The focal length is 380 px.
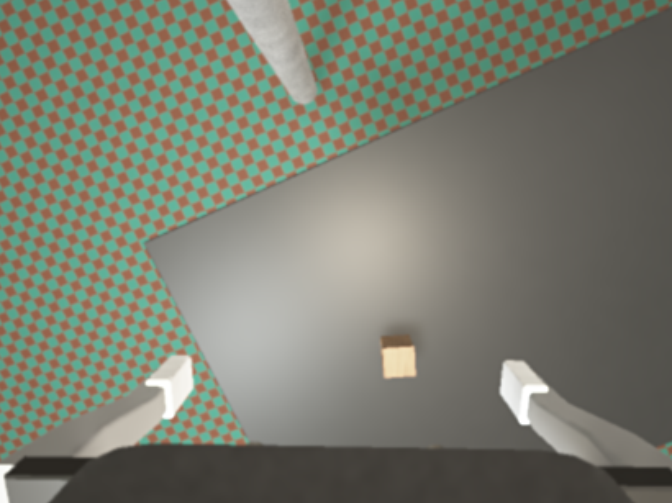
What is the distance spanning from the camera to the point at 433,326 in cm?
47.4

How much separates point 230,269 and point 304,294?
94mm

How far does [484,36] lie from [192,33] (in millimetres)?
942

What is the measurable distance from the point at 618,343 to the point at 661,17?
37.4cm

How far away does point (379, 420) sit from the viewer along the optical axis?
50.0 centimetres

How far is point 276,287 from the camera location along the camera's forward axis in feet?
1.547

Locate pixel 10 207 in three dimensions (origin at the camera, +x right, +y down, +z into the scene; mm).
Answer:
(-1136, -154, 1369)

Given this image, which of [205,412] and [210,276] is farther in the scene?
[205,412]

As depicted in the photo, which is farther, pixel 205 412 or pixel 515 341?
pixel 205 412

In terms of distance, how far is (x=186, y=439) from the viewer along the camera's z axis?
59.65 inches

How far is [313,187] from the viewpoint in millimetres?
448

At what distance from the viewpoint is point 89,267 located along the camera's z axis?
4.593ft

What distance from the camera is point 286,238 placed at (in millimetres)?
460

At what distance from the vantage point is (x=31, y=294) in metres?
1.425

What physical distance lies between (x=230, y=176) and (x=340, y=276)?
0.977m

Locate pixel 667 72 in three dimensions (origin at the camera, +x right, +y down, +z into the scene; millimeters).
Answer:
(368, -197, 412)
